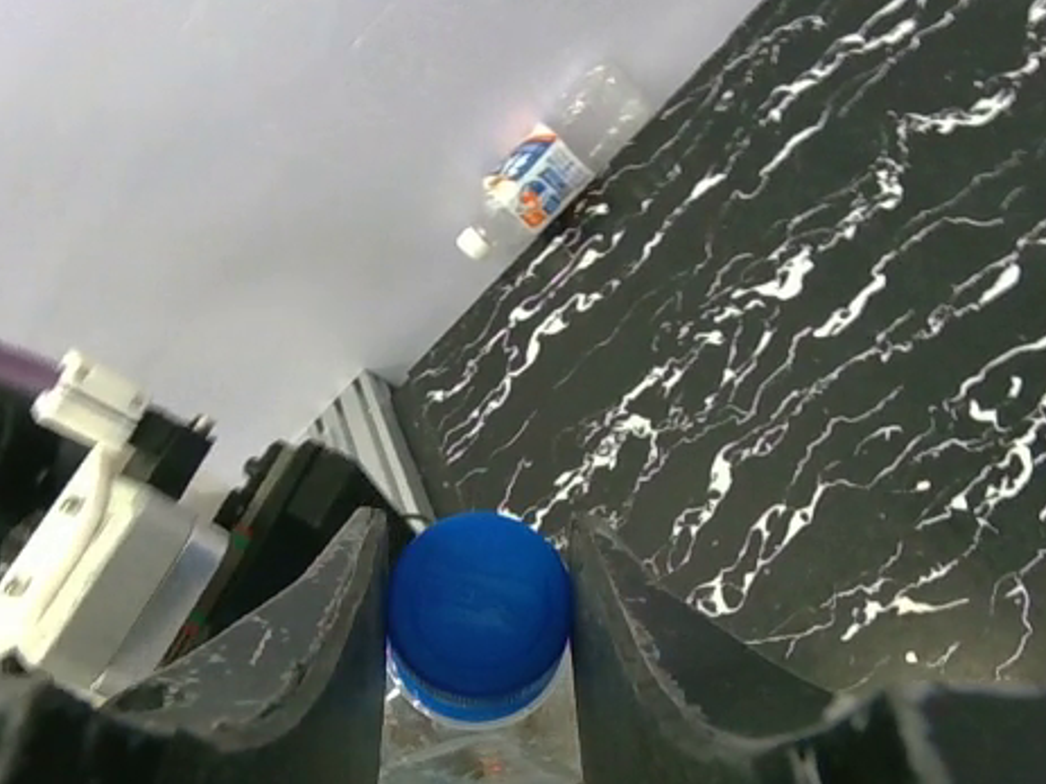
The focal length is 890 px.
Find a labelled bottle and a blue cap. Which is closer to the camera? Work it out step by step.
Labelled bottle: at (602, 114), depth ≈ 73.9 cm
Blue cap: at (480, 590), depth ≈ 13.7 cm
Compare the depths: 13.7 < 73.9
Closer to the camera: blue cap
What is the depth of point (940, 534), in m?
0.45
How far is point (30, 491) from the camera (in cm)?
24.8
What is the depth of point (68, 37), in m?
0.62
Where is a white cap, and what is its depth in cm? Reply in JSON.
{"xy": [475, 245], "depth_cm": 77.2}
